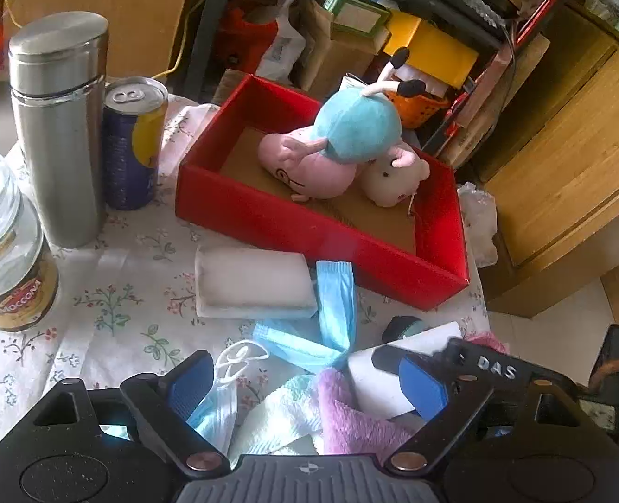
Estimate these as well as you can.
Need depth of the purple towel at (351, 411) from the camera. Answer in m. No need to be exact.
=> 0.22
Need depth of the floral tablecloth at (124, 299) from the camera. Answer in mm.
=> 246
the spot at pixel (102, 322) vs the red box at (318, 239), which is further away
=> red box at (318, 239)
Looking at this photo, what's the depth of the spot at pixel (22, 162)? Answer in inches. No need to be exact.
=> 10
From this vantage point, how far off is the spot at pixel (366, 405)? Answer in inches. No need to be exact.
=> 9
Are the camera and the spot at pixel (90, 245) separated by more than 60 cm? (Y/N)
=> N
